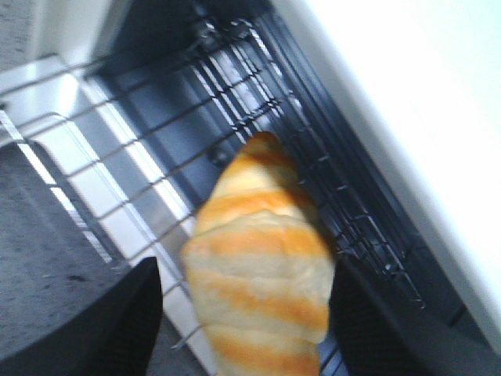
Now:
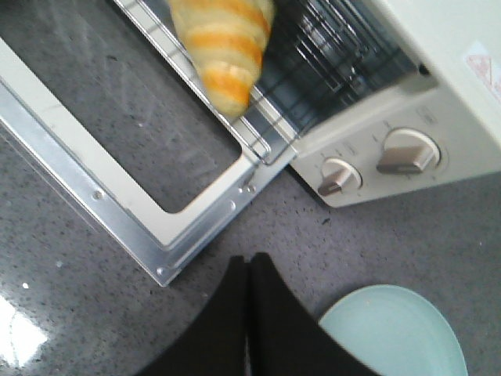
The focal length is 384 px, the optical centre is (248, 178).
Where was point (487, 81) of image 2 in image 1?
out of view
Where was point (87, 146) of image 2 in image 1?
out of view
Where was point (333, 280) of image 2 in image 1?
out of view
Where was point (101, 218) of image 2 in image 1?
out of view
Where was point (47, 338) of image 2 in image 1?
out of view
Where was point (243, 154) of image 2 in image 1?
out of view
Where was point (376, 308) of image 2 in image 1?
out of view
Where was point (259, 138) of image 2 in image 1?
out of view
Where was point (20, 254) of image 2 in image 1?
out of view
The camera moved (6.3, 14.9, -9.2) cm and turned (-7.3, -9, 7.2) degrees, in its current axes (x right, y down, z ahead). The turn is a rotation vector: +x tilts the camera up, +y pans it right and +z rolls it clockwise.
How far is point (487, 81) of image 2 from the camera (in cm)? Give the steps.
Same point in image 1: out of view, so can't triangulate
Estimated depth ~ 22.3 cm
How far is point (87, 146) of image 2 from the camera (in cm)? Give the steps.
Same point in image 1: out of view, so can't triangulate
Estimated depth ~ 29.0 cm
